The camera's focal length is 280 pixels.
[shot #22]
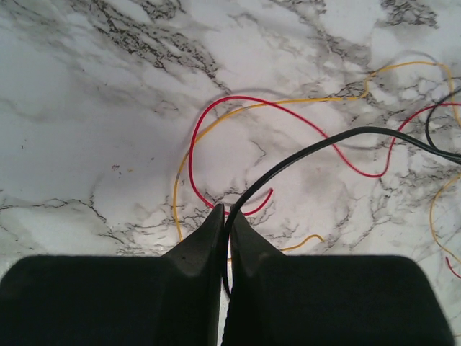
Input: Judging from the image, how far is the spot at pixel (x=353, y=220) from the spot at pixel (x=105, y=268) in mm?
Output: 240 millimeters
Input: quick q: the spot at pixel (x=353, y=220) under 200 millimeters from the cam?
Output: No
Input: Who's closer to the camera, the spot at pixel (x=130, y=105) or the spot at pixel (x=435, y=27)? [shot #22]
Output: The spot at pixel (x=130, y=105)
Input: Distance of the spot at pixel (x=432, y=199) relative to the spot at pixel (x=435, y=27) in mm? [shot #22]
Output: 159 millimeters
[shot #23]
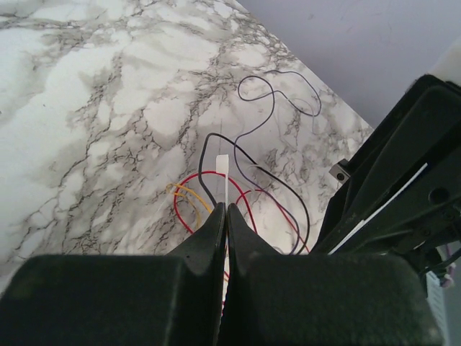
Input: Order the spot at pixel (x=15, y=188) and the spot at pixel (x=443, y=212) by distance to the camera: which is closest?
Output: The spot at pixel (x=443, y=212)
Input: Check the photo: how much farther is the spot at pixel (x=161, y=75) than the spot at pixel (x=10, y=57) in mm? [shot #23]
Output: 93 millimeters
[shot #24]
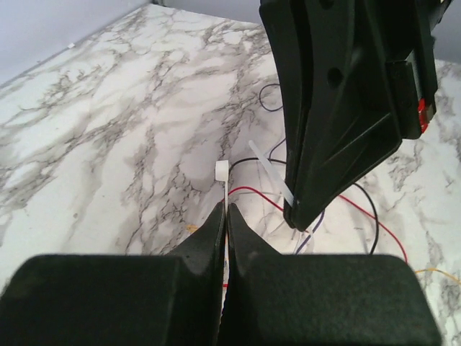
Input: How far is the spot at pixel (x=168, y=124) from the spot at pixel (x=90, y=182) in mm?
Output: 126 millimeters
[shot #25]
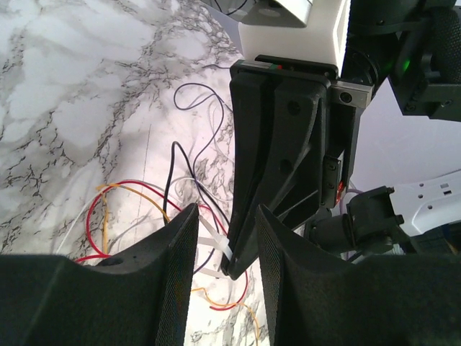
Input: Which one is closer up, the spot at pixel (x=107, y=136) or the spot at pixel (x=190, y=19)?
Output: The spot at pixel (x=107, y=136)
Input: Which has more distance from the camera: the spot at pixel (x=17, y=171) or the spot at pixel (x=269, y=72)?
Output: The spot at pixel (x=17, y=171)
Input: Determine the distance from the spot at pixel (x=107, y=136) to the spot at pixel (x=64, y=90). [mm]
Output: 56 millimeters
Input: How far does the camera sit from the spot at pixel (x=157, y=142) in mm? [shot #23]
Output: 288 millimeters
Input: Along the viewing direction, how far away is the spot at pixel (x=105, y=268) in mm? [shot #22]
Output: 33 millimeters
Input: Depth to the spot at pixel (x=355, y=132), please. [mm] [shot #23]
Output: 551 millimeters
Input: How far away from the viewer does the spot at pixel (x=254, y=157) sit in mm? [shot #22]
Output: 187 millimeters
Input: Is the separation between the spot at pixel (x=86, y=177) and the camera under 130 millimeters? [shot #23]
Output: No
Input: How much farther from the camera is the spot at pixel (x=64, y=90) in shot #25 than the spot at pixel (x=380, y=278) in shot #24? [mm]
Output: 230 millimeters
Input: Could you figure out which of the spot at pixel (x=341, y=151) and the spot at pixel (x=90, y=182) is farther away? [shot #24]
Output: The spot at pixel (x=90, y=182)
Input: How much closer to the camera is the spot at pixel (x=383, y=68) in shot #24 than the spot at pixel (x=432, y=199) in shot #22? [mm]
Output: 145 millimeters
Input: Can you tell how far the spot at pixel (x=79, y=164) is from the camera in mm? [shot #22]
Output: 146 millimeters
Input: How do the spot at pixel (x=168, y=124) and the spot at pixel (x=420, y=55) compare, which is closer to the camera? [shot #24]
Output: The spot at pixel (x=420, y=55)
